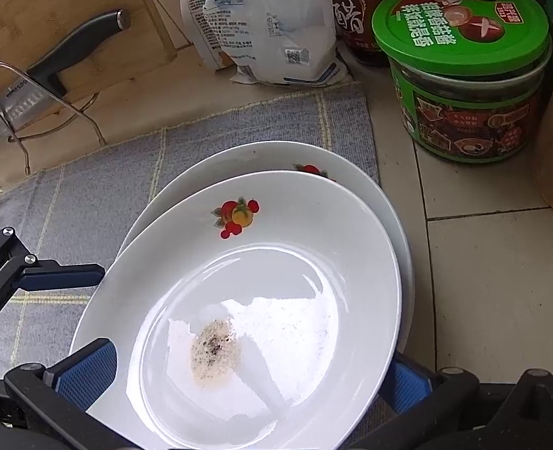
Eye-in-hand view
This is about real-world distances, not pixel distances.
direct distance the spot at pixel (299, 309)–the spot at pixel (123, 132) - 298 mm
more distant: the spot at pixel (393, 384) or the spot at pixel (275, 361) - The spot at pixel (275, 361)
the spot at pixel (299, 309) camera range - 158 mm
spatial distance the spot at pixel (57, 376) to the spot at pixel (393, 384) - 100 mm
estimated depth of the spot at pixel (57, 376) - 92 mm
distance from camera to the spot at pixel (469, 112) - 179 mm
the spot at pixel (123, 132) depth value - 369 mm
